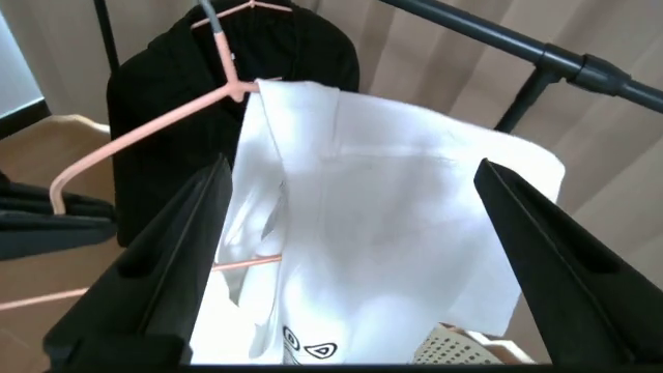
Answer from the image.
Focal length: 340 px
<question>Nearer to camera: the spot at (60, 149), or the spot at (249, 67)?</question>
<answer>spot at (249, 67)</answer>
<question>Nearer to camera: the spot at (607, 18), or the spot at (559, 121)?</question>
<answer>spot at (607, 18)</answer>
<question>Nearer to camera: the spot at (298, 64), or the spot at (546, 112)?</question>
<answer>spot at (298, 64)</answer>
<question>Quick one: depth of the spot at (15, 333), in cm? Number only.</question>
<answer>101.6</answer>
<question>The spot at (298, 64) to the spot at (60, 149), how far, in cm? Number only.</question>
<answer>142.3</answer>
